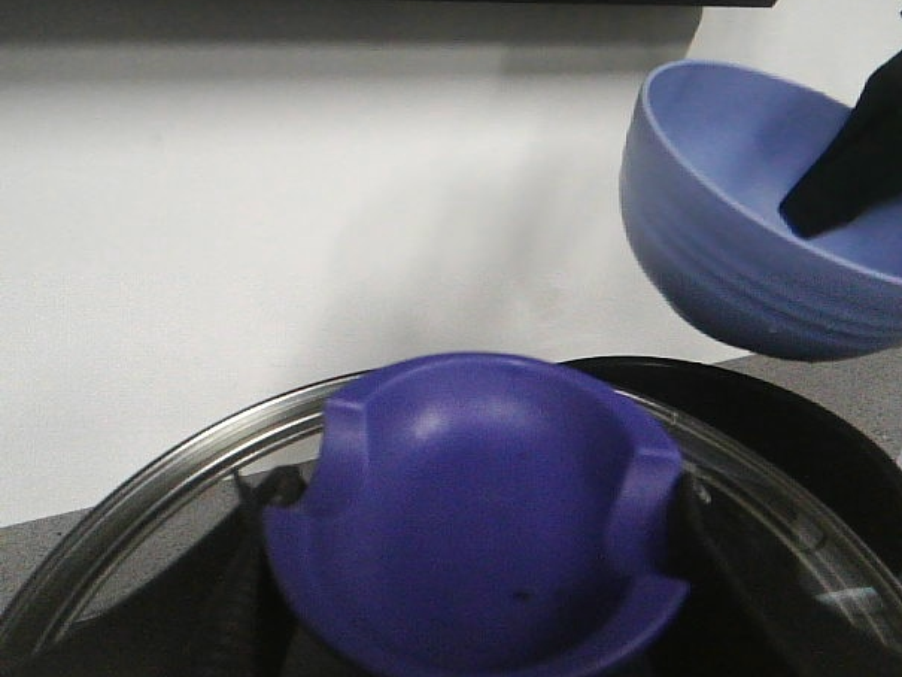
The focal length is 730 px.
how much distance between gripper fingers and the periwinkle-blue bowl at pixel (723, 136) ~272 mm
